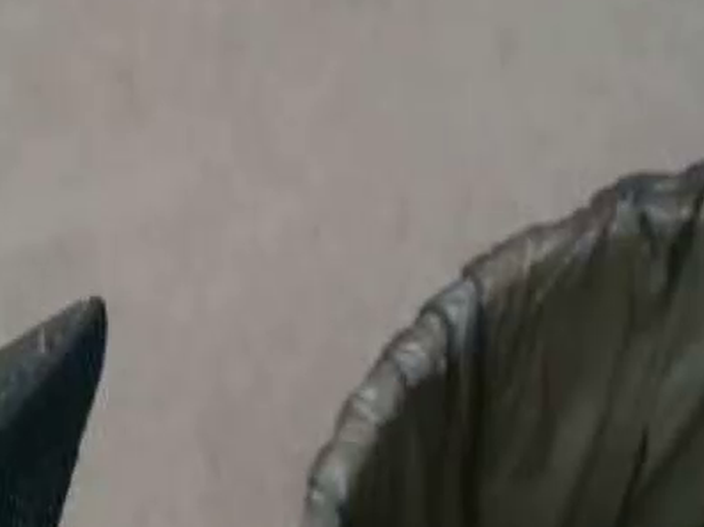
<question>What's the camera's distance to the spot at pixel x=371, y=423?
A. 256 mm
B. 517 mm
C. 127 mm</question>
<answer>A</answer>
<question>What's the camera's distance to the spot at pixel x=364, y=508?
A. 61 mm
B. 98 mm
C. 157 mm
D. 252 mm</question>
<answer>D</answer>
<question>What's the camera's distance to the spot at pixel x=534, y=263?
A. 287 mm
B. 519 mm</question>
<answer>A</answer>
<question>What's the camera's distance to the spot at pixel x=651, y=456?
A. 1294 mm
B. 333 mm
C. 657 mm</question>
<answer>B</answer>
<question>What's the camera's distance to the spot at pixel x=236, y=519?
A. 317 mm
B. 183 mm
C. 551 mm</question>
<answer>C</answer>
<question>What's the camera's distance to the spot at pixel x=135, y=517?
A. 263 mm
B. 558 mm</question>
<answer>B</answer>
